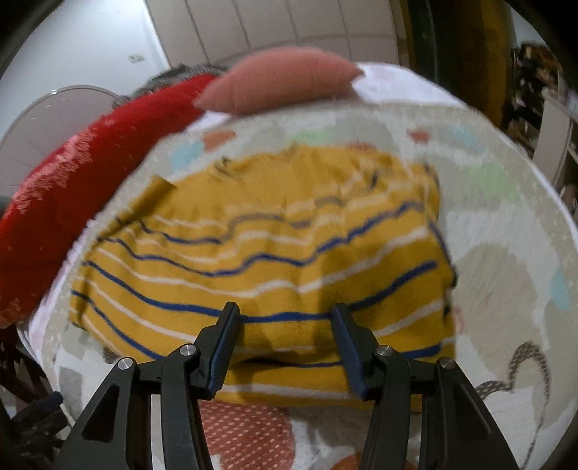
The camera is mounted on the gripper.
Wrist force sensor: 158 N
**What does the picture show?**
A black two-fingered gripper is held over a mustard-yellow striped garment lying on a bed with cushions at the far end.

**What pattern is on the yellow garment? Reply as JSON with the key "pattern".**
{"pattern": "stripes"}

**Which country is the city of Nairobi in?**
Kenya

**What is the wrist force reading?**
The wrist force sensor reads 158 N.

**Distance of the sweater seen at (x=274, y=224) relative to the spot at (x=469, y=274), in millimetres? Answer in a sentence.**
My estimate is 171 mm.

